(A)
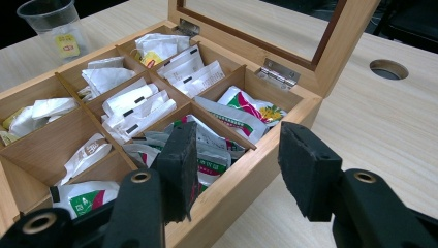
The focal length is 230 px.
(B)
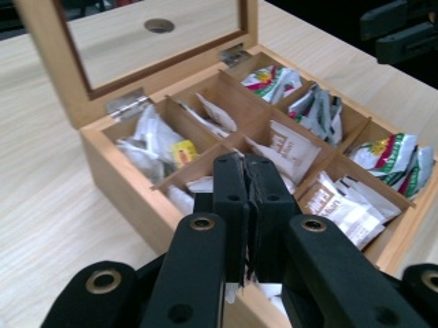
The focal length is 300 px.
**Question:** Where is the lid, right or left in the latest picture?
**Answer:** left

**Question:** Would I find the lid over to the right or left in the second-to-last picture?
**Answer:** right

